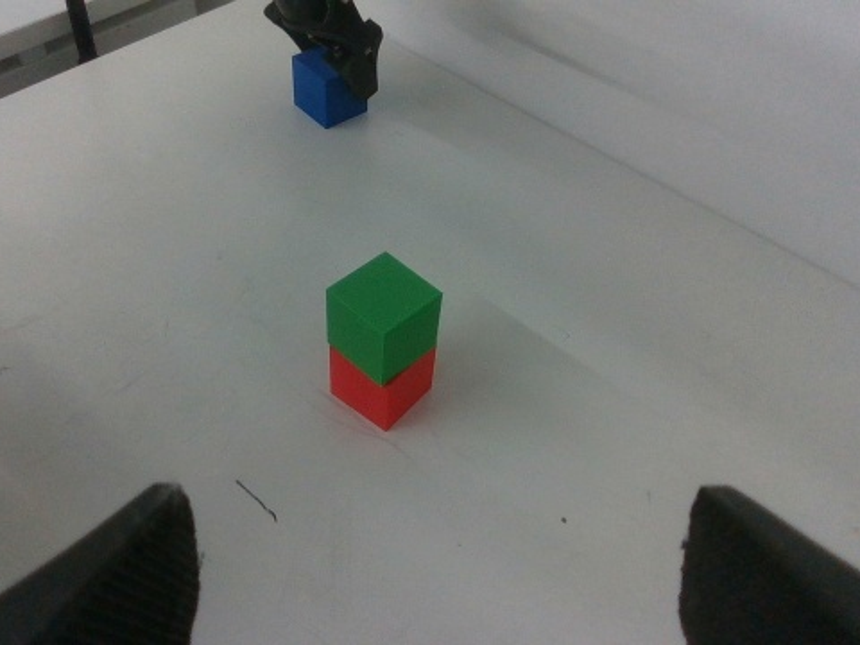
The green cube at [384, 303] measures 0.071 metres across.
The camera depth at the green cube at [384, 303] is 0.479 metres.
The blue cube at [326, 101] lies at roughly 0.731 metres from the camera.
